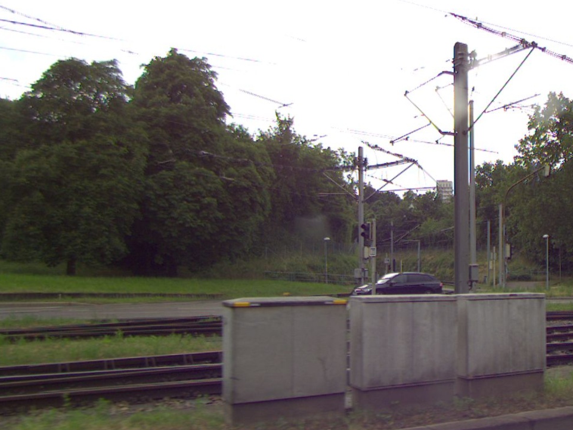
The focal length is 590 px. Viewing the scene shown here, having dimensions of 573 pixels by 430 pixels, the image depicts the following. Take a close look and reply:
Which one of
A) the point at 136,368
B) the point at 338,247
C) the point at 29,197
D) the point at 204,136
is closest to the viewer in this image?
the point at 136,368

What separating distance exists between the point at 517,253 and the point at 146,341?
63.1 metres

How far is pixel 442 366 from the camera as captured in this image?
5.77 meters

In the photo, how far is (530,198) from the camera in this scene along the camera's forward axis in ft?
152

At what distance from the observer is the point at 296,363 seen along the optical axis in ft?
17.3

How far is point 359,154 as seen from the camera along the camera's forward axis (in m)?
33.6

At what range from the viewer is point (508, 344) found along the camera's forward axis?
20.1 feet

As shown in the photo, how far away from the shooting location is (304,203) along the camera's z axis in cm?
5967

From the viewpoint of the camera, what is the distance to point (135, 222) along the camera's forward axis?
4180 cm

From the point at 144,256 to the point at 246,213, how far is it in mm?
13044

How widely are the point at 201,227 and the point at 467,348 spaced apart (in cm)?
3237

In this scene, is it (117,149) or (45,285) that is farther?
(117,149)

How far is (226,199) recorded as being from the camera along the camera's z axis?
38735mm

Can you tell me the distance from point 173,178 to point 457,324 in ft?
107

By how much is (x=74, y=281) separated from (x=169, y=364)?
70.4 feet

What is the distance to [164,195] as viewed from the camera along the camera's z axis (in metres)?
37.2

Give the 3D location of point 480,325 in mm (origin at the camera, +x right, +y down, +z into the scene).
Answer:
(2062, 1131, 5968)

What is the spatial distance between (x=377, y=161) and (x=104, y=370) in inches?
1014

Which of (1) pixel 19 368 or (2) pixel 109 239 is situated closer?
(1) pixel 19 368

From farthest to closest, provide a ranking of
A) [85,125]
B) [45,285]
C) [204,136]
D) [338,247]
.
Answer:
[338,247], [204,136], [85,125], [45,285]

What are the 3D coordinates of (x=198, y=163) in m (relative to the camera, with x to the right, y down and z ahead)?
(-5.08, -2.88, 37.52)

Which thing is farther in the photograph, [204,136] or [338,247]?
[338,247]

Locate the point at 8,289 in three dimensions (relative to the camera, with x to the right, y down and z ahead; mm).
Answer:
(-10677, 2900, 25431)
